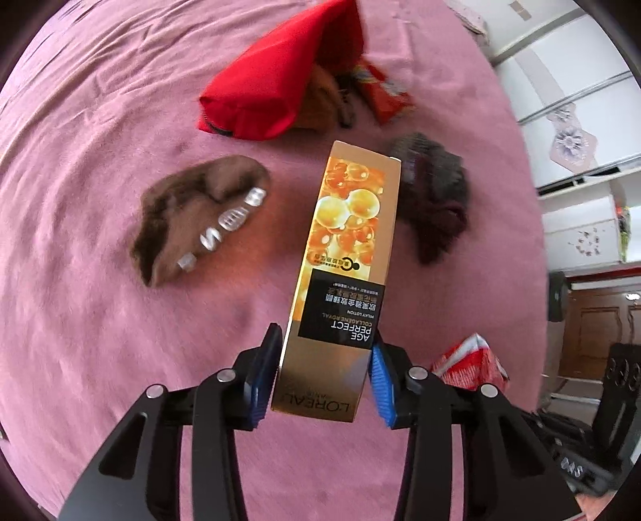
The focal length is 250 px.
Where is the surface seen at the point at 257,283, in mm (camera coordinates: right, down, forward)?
(-38, 9, 141)

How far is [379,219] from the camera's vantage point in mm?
102

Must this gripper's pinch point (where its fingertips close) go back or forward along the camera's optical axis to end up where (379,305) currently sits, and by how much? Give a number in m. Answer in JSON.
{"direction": "back", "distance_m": 0.034}

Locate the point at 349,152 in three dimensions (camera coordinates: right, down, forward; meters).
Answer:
(0.013, -0.054, 0.106)

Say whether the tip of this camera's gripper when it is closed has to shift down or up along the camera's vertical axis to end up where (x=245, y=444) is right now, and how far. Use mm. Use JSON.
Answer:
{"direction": "down", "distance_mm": 79}

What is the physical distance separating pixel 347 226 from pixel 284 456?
0.152 metres

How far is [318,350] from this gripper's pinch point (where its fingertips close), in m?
0.040

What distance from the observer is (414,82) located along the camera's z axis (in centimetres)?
21.3

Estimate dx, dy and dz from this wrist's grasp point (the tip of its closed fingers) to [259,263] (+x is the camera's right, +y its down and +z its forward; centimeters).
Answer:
(-3.7, -3.7, 1.2)

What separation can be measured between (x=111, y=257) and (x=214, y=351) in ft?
0.291

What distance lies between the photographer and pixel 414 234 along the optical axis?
7.13 inches

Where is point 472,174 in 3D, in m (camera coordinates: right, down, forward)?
(0.169, -0.105, 0.225)

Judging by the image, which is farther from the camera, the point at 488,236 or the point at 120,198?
the point at 488,236

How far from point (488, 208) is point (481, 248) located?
5.7cm

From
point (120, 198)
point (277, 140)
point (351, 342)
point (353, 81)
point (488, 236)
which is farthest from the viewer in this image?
point (488, 236)

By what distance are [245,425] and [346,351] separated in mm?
47

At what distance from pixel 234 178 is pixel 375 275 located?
0.086m

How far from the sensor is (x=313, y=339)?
0.091 m

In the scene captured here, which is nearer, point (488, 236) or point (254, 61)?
point (254, 61)

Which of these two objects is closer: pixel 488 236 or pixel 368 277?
pixel 368 277

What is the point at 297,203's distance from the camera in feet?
0.505

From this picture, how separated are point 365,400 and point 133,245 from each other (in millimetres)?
175

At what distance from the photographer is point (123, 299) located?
111 millimetres

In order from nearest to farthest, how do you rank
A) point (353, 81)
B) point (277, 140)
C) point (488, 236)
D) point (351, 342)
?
1. point (351, 342)
2. point (277, 140)
3. point (353, 81)
4. point (488, 236)

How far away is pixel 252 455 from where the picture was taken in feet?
0.406

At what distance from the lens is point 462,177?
16.7 cm

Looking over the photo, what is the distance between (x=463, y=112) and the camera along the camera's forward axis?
0.791ft
